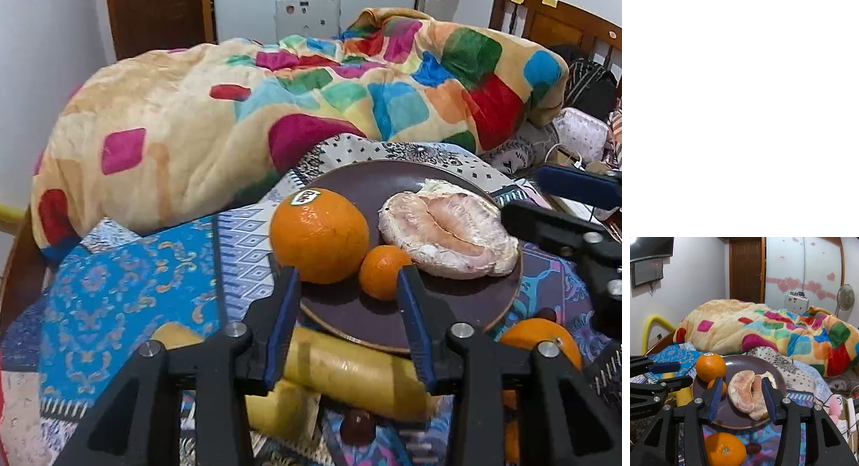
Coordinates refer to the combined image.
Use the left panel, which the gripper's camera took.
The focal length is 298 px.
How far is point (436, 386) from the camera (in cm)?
6.2
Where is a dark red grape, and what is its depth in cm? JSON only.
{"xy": [356, 423], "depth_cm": 12.5}
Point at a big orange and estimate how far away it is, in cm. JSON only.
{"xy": [320, 234], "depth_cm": 17.4}
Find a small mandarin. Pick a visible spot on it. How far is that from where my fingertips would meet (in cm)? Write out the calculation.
Where the fingertips would meet: pixel (349, 275), depth ~ 13.1 cm
Small mandarin: pixel (383, 271), depth ~ 17.8 cm
Ahead = object depth - fingertip depth = 17.8 - 13.1 = 4.7 cm
Right of the fingertips ~ 2.1 cm
Down from the fingertips ~ 1.0 cm
Straight-line distance = sqrt(ahead**2 + right**2 + down**2) = sqrt(4.7**2 + 2.1**2 + 1.0**2) = 5.2 cm
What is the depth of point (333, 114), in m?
0.482
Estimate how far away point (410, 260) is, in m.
0.185
